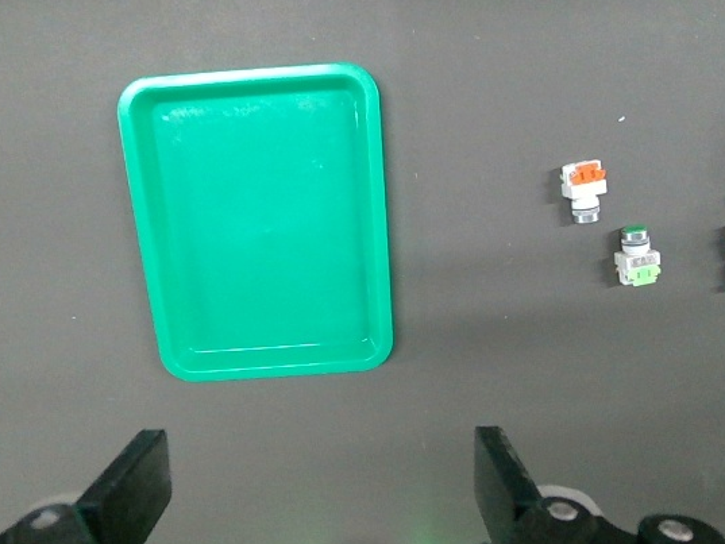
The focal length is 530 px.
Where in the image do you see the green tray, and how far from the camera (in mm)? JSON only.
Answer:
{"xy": [258, 219], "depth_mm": 576}

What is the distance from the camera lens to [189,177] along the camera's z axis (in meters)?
0.563

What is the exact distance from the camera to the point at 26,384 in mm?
624

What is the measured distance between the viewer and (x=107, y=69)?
0.533 m

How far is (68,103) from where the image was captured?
1.776 feet

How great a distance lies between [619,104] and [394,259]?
29.1 centimetres

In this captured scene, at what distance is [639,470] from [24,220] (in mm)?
802

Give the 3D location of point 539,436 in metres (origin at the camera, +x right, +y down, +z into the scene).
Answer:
(0.221, 0.206, 0.658)

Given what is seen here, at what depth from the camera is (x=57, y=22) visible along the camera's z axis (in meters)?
0.520

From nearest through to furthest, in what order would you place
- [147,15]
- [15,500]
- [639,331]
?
[147,15], [639,331], [15,500]

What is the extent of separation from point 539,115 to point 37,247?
0.573m

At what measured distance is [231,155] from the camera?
558 mm

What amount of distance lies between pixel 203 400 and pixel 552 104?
524 millimetres

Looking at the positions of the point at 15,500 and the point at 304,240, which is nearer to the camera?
the point at 304,240

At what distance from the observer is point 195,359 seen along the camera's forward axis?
0.604 meters

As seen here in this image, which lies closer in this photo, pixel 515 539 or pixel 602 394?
pixel 515 539

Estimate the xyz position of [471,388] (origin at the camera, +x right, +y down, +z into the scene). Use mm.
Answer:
(133, 141, 638)

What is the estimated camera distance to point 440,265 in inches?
23.50
